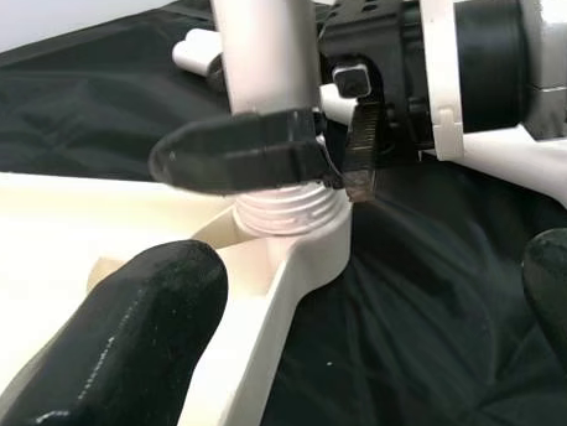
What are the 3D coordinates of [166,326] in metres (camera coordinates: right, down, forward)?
(-0.017, 0.016, 0.076)

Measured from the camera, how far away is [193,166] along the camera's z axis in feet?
0.569

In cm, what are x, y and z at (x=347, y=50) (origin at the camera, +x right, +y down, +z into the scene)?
(2.2, -5.5, 17.2)

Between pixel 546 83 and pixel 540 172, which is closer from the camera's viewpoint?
pixel 546 83

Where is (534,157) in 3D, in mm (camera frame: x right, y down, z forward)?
(134, -30, 262)

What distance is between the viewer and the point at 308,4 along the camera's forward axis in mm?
181

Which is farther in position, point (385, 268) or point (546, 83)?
point (385, 268)

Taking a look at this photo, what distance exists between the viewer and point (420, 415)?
0.624 ft

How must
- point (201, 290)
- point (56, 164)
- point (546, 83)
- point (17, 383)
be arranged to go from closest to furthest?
1. point (17, 383)
2. point (201, 290)
3. point (546, 83)
4. point (56, 164)

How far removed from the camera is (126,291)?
75 millimetres

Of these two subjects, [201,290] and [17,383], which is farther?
[201,290]

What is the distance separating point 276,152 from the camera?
0.530 ft

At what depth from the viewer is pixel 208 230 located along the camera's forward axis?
0.234 meters

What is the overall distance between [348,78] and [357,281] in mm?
108

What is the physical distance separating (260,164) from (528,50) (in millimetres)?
91

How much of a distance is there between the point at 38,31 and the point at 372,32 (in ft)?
1.454

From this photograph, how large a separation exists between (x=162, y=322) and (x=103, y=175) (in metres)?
0.271

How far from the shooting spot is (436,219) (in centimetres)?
27.5

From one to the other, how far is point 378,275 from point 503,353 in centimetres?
6.8

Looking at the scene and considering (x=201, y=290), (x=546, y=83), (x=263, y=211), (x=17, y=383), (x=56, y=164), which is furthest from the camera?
(x=56, y=164)

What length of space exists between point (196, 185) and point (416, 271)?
0.407ft

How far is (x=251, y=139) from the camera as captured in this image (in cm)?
16.4

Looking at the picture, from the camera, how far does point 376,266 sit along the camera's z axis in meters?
0.252
